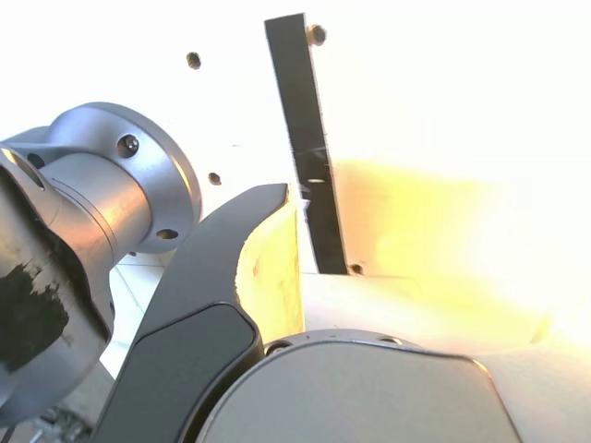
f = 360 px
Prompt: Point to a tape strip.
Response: (309, 149)

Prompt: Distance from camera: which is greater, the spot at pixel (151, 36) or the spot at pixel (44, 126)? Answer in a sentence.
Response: It would be the spot at pixel (44, 126).

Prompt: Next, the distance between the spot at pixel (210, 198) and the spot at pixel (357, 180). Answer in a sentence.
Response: That's roughly 94 mm.

